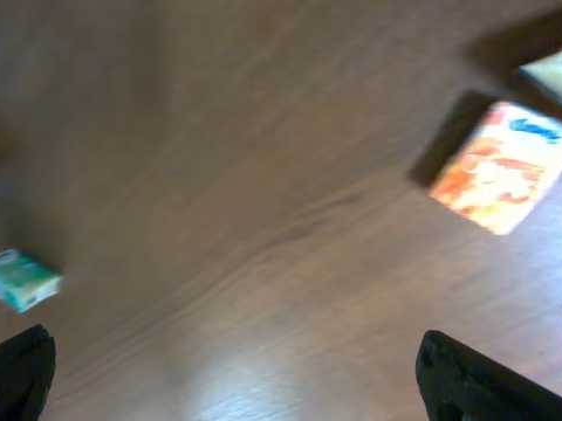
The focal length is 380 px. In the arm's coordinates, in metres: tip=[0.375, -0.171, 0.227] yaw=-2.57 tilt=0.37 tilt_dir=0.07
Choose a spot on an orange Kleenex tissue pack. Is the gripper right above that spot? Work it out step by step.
Orange Kleenex tissue pack: at (499, 176)
Going straight down, the gripper lands at: (328, 184)
Offset right in the image ≈ 0.110 m
Offset up in the image ≈ 0.018 m
Image right, in the arm's axes = (cos(yaw), sin(yaw)) = (cos(-2.57), sin(-2.57)) = (-0.841, -0.541)
Image up, in the arm's axes = (-sin(yaw), cos(yaw)) = (0.541, -0.841)
Move = offset right × image right + offset up × image up = 0.110 × (-0.841, -0.541) + 0.018 × (0.541, -0.841) = (-0.083, -0.075) m
Goal = tip + move = (0.375, -0.171) + (-0.083, -0.075) = (0.292, -0.246) m
Distance to move = √((-0.083)² + (-0.075)²) = 0.112 m
Lined up (within 0.02 m)? 0.112 ≥ 0.02, so no
